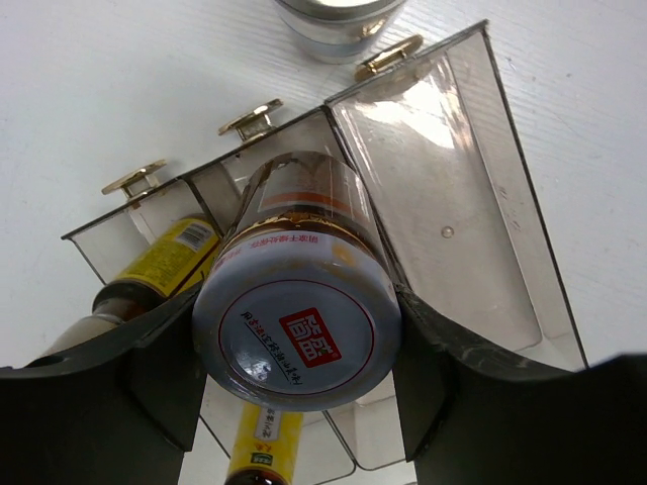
sensor-to-spot at pixel (619, 180) distance: 257 millimetres.
camera distance difference the spot at pixel (89, 104) vs the spot at pixel (270, 170): 90 millimetres.
foreground pick, the spot at pixel (17, 303) vs the spot at pixel (352, 388): The spot at pixel (352, 388).
viewer distance to the spot at pixel (33, 70): 249 millimetres.
the spot at pixel (554, 352) depth estimate: 301 millimetres.
range the spot at pixel (17, 303) to the spot at pixel (352, 388): 307 millimetres.
the spot at pixel (554, 352) to the spot at pixel (619, 180) straight line: 133 millimetres.
